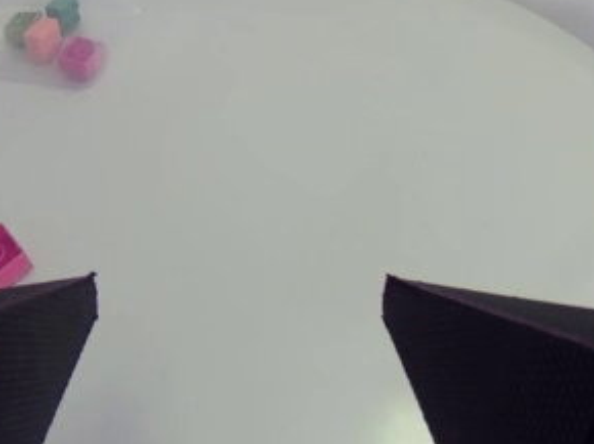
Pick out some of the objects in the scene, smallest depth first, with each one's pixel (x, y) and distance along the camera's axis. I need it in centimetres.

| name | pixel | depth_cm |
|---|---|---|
| green toy block | [15, 29] | 34.5 |
| pink toy block | [44, 37] | 35.4 |
| pink toy block | [80, 58] | 37.7 |

